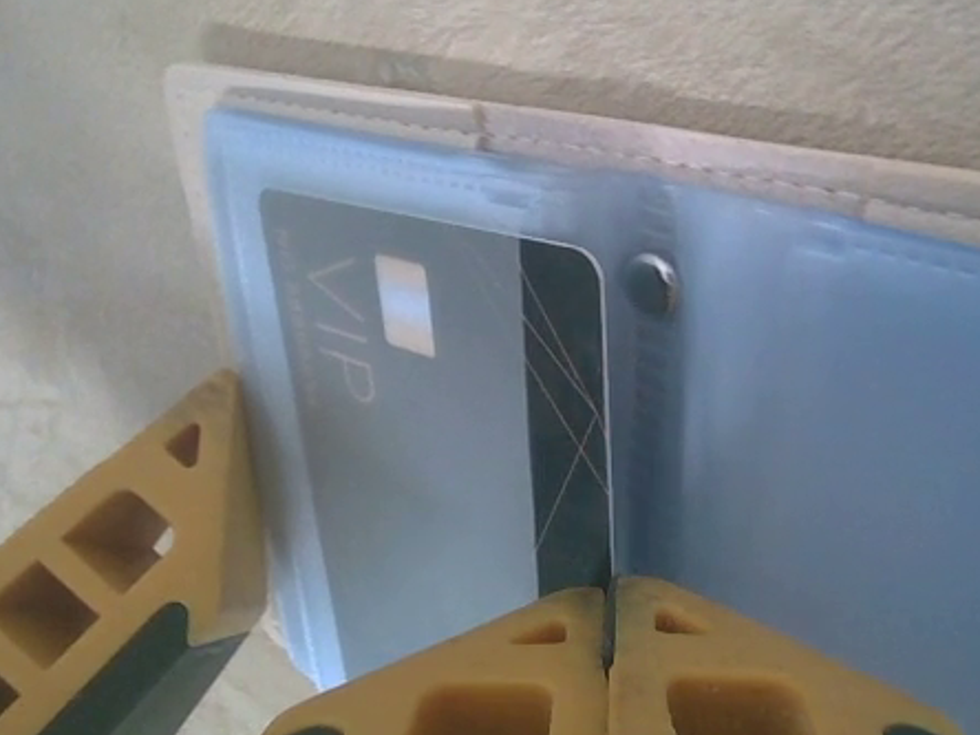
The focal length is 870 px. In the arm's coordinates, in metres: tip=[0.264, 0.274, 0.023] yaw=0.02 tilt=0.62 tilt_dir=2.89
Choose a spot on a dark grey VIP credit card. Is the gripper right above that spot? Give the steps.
Dark grey VIP credit card: at (444, 345)
Spot straight below the gripper: (669, 575)
Offset right in the picture ≈ -0.029 m
Offset up in the picture ≈ 0.025 m
Picture right, in the arm's axes = (cos(yaw), sin(yaw)) = (cos(0.02), sin(0.02)) = (1.000, 0.020)
Picture up, in the arm's axes = (-sin(yaw), cos(yaw)) = (-0.020, 1.000)
Move = offset right × picture right + offset up × picture up = -0.029 × (1.000, 0.020) + 0.025 × (-0.020, 1.000) = (-0.030, 0.024) m
Target = tip + move = (0.264, 0.274) + (-0.030, 0.024) = (0.234, 0.298) m
Distance to move = √((-0.030)² + 0.024²) = 0.038 m
Lined up (within 0.02 m)? 0.038 ≥ 0.02, so no
